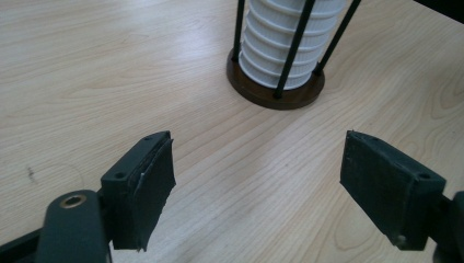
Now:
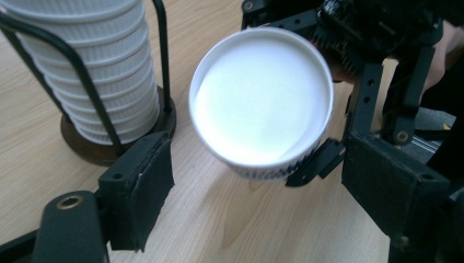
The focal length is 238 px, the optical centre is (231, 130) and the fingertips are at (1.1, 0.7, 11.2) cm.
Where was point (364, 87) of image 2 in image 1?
out of view
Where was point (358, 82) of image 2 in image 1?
out of view
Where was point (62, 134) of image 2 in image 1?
[227, 69]
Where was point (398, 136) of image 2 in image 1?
out of view
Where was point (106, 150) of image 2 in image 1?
[264, 91]
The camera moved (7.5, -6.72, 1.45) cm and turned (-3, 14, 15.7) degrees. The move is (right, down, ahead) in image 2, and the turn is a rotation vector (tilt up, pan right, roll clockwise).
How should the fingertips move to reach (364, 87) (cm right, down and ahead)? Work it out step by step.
In image 1: out of view, so can't triangulate
Depth ≈ 12.8 cm
Right of the camera ≈ 7.3 cm
Down from the camera ≈ -2.4 cm
Offset = (right, down, depth) - fingertips = (7.3, -2.4, 12.8) - (1.1, 0.7, 11.2) = (6.2, -3.1, 1.6) cm
If I closed now, would that point be between the fingertips? no
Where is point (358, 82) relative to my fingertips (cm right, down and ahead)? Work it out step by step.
In image 1: out of view, so can't triangulate
Depth ≈ 13.2 cm
Right of the camera = (x - centre x) × depth / focal length = (358 - 231) × 13.2 / 238 = 7.0 cm
Down from the camera = (y - centre y) × depth / focal length = (82 - 130) × 13.2 / 238 = -2.7 cm
Offset = (right, down, depth) - fingertips = (7.0, -2.7, 13.2) - (1.1, 0.7, 11.2) = (5.9, -3.4, 2.0) cm
If I closed now, would that point be between the fingertips? no
